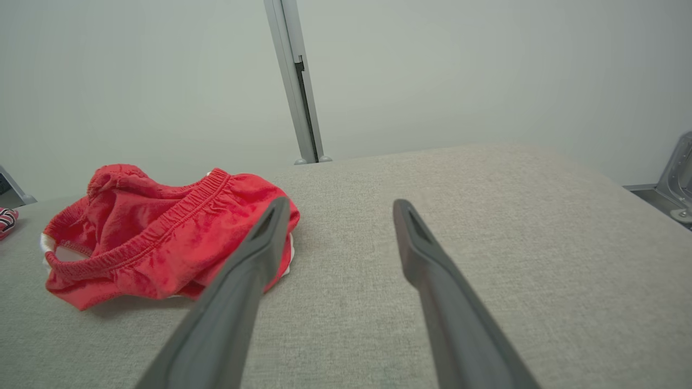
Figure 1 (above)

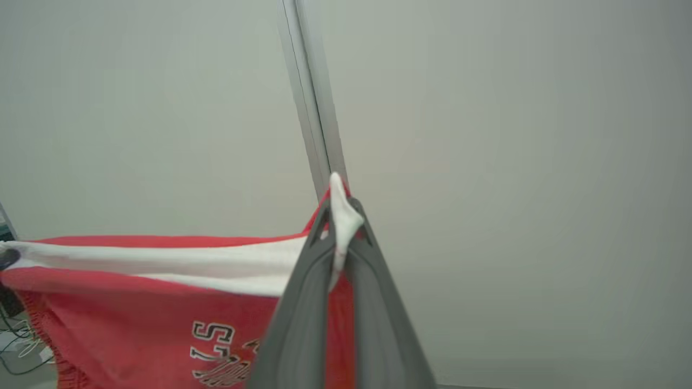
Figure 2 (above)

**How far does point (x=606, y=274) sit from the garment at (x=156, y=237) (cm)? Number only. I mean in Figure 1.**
35.4

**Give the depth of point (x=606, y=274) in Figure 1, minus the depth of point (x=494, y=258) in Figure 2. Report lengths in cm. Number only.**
-31.1

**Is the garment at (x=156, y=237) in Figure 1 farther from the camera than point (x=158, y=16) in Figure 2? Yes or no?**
No.

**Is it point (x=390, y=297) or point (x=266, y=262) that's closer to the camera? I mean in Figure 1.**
point (x=266, y=262)

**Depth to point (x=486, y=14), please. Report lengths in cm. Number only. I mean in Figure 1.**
54.3

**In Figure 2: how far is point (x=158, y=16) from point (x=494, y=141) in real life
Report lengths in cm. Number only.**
66.0

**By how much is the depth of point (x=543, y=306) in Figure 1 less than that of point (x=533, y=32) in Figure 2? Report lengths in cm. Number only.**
19.8

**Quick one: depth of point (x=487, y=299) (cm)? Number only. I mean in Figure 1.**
19.3

